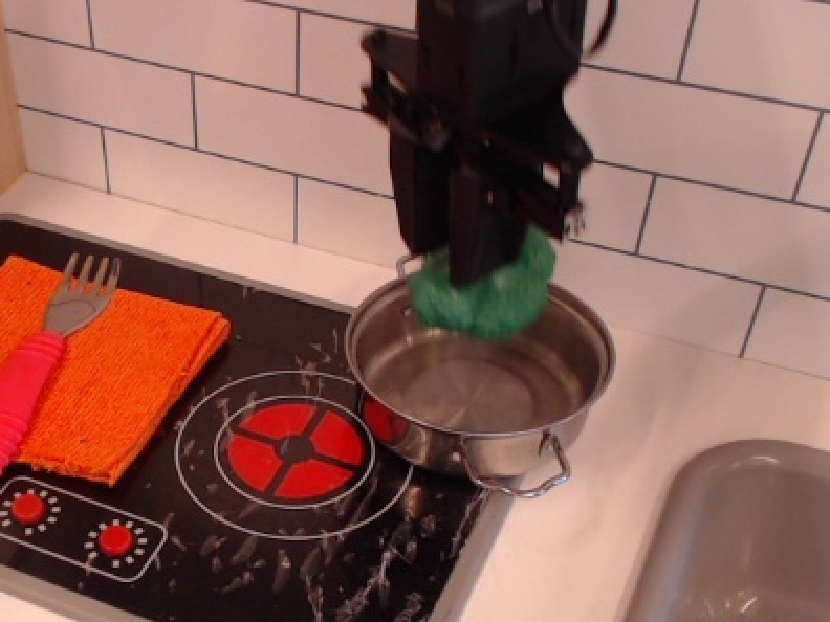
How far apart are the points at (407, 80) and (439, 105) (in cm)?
1.8
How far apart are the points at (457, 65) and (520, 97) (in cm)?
2.7
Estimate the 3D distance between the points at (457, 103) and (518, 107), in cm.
1.9
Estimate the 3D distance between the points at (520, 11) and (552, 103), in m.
0.032
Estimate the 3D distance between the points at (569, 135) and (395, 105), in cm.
7.4
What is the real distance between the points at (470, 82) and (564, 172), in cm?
4.0
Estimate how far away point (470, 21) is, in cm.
37.0
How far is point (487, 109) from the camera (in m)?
0.393
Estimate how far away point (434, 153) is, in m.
0.428
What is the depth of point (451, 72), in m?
0.388
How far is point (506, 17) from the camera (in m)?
0.374
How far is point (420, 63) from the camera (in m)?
0.400
